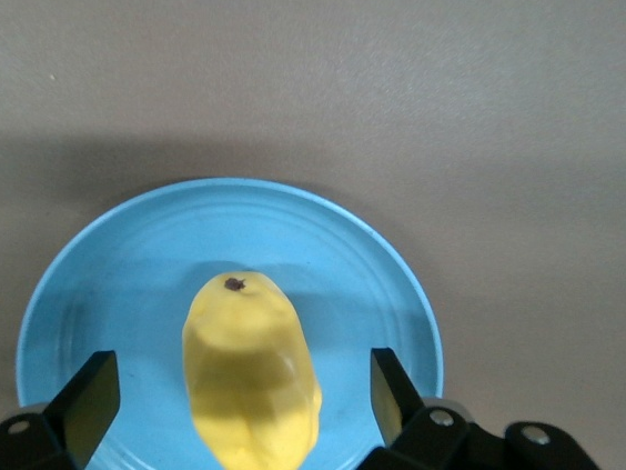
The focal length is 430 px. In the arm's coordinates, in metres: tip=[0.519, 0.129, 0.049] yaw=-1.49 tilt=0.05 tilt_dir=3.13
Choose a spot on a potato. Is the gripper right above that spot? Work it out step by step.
Potato: at (250, 363)
Spot straight below the gripper: (245, 361)
Gap right in the image ~ 0.003 m
Gap up in the image ~ 0.006 m
Image right, in the arm's axes = (cos(yaw), sin(yaw)) = (cos(-1.49), sin(-1.49)) = (0.081, -0.997)
Image up, in the arm's axes = (-sin(yaw), cos(yaw)) = (0.997, 0.081)
Move = gap right * image right + gap up * image up = 0.003 * (0.081, -0.997) + 0.006 * (0.997, 0.081) = (0.006, -0.003) m
Target = tip + move = (0.519, 0.129) + (0.006, -0.003) = (0.525, 0.126) m
Distance to move = sqrt(0.006**2 + (-0.003)**2) = 0.007 m
Lined up (within 0.02 m)? 0.007 < 0.02, so yes
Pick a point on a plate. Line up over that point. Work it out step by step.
Plate: at (117, 282)
Spot straight below the gripper: (245, 361)
Gap right in the image ~ -0.061 m
Gap up in the image ~ 0.018 m
Image right, in the arm's axes = (cos(yaw), sin(yaw)) = (cos(-1.49), sin(-1.49)) = (0.081, -0.997)
Image up, in the arm's axes = (-sin(yaw), cos(yaw)) = (0.997, 0.081)
Move = gap right * image right + gap up * image up = -0.061 * (0.081, -0.997) + 0.018 * (0.997, 0.081) = (0.013, 0.062) m
Target = tip + move = (0.519, 0.129) + (0.013, 0.062) = (0.532, 0.191) m
Distance to move = sqrt(0.013**2 + 0.062**2) = 0.063 m
Lined up before moving (within 0.02 m)? 0.063 >= 0.02, so no
